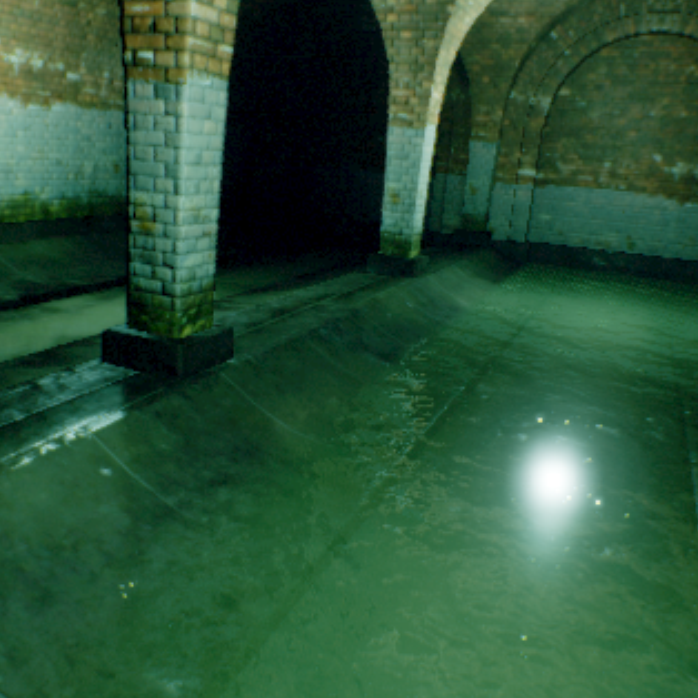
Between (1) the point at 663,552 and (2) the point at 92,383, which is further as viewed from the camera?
(2) the point at 92,383

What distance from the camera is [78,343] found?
621 cm

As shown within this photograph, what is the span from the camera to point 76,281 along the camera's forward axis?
8.71 metres

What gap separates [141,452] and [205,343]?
1130 mm

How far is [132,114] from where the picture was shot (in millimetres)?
4269

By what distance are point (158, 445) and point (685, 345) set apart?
21.6 ft

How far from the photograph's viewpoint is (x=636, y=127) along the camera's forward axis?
12.4m

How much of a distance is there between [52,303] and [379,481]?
5.46 m

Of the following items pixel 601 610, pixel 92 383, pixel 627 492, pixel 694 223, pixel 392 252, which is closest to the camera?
pixel 601 610

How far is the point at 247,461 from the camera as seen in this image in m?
4.09

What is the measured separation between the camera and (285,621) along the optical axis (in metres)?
3.09

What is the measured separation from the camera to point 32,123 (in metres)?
9.15

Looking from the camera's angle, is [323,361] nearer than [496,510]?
No

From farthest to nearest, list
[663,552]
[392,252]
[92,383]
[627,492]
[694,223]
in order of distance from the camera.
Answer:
[694,223] → [392,252] → [627,492] → [92,383] → [663,552]

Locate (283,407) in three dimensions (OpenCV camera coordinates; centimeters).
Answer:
(-46, 39, 479)

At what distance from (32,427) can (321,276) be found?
7159 millimetres

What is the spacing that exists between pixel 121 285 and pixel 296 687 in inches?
294

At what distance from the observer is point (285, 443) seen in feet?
14.5

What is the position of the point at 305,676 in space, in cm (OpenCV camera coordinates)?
(-18, 126, 279)

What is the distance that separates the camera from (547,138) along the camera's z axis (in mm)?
12960

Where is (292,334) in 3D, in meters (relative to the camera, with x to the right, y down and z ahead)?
(-0.49, -0.13, 5.82)

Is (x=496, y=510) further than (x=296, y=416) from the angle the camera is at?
No

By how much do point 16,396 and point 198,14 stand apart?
8.01 feet
